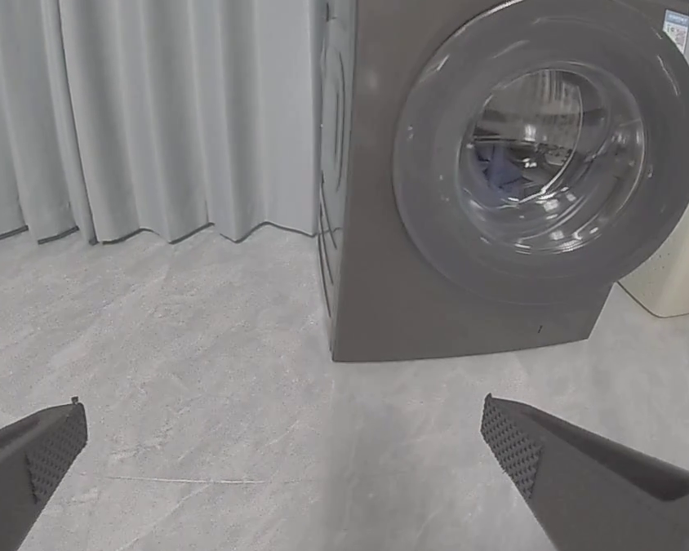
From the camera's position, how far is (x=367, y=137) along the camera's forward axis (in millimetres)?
583

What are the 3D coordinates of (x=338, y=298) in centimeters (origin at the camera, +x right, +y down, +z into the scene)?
(-1.0, 4.0, 75.2)

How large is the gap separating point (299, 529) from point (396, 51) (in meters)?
0.69

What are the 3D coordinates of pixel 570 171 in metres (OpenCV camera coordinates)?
(0.424, -0.178, 0.738)

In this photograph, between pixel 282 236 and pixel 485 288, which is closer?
pixel 485 288

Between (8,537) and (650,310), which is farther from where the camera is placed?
(650,310)

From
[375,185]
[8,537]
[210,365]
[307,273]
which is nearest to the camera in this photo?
[8,537]

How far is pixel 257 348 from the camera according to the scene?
0.88 m

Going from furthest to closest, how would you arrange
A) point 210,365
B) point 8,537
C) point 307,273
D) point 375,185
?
point 307,273 → point 210,365 → point 375,185 → point 8,537

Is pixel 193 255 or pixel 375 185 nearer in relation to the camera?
pixel 375 185

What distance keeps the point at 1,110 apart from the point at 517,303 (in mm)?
1364

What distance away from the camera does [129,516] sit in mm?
562

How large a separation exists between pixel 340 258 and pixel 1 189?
106.8 cm

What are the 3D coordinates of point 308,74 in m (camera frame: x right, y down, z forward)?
(-0.080, -0.490, 0.961)

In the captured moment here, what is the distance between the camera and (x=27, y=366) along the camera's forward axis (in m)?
0.74

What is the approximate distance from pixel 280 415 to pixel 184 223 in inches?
26.58

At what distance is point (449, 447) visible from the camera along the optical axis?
73.2 centimetres

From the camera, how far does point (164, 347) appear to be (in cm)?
85.5

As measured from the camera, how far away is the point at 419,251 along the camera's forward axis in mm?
710

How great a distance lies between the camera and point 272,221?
125.3cm

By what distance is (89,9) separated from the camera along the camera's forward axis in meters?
0.77

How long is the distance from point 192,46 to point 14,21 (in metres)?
0.48

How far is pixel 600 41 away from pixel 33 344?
122.4 centimetres
